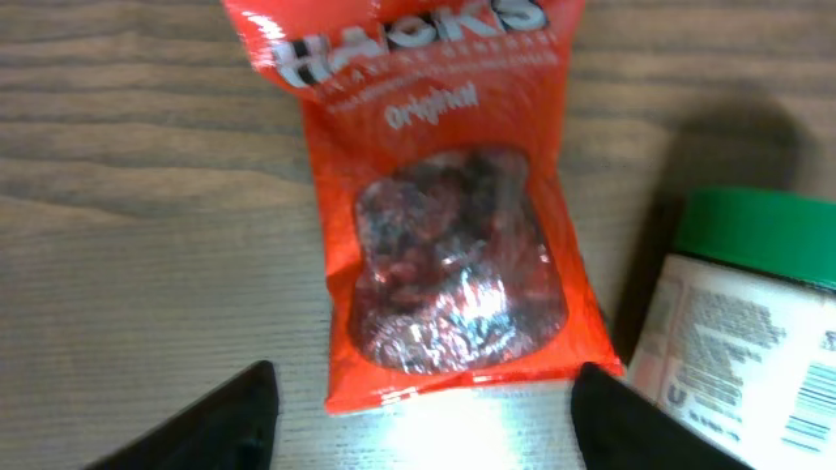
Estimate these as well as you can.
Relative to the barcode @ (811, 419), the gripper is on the left.
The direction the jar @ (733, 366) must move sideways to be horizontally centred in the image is left.
